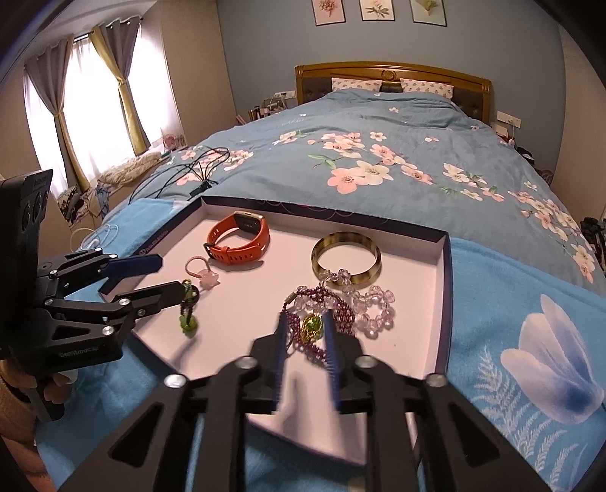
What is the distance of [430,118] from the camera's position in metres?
1.074

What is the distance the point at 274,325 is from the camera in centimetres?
16.8

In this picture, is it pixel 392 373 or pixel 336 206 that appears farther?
pixel 336 206

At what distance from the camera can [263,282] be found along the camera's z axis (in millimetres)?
199

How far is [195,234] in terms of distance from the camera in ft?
0.886

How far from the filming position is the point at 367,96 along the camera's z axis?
1379 mm

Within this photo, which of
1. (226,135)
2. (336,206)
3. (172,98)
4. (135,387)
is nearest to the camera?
(135,387)

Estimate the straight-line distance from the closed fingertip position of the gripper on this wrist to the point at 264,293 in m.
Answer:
0.071

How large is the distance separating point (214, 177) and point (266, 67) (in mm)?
2126

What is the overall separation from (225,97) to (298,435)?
9.968ft

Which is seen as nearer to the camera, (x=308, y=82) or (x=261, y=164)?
(x=261, y=164)

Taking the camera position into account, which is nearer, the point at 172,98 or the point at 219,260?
the point at 219,260

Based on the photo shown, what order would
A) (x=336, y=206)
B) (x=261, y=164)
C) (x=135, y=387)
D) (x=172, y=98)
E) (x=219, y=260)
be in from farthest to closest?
(x=172, y=98)
(x=261, y=164)
(x=336, y=206)
(x=219, y=260)
(x=135, y=387)

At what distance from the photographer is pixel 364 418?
0.112m

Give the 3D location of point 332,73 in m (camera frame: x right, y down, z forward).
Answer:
(0.250, -1.692, 1.574)

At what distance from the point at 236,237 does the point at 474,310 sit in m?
0.246

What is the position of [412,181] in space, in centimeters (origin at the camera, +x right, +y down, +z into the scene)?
(23.3, -17.4, 44.4)

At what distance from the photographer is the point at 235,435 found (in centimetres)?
4.6

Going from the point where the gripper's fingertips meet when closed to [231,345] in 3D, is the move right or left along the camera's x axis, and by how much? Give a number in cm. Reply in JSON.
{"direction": "left", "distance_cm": 5.5}

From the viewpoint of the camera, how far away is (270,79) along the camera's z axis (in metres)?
1.912

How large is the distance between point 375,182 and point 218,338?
1.307ft

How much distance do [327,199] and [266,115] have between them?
218.5cm

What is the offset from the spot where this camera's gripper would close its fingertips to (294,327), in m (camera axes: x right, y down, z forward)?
(-0.009, 0.010, 0.033)

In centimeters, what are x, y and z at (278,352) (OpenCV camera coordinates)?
(-1.0, 3.5, 8.5)

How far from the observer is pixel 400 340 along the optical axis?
0.145 metres

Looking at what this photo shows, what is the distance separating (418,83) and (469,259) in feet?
6.137

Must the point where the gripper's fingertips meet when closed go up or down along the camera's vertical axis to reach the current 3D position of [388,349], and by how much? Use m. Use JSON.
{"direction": "down", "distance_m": 0.022}
